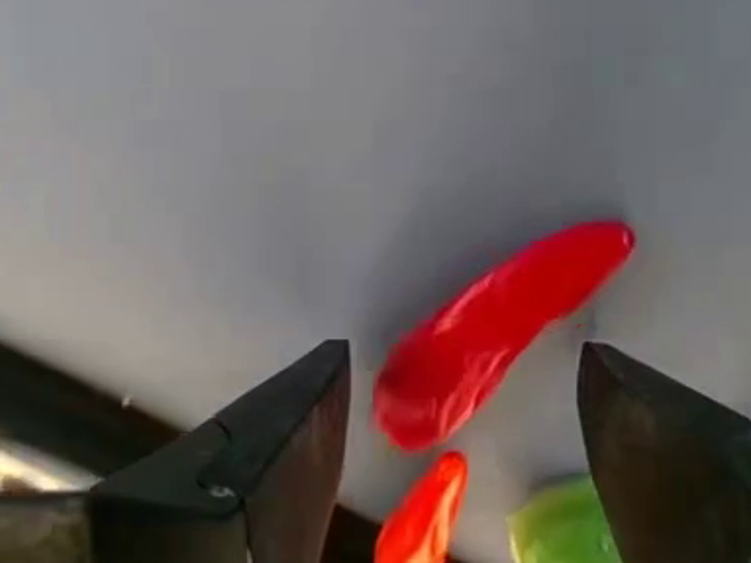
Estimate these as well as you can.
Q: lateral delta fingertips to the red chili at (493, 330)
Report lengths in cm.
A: Right 0.4cm.
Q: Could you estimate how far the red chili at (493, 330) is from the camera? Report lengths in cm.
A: 10.7cm.
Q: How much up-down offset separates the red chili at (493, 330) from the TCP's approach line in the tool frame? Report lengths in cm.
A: Up 0.8cm.
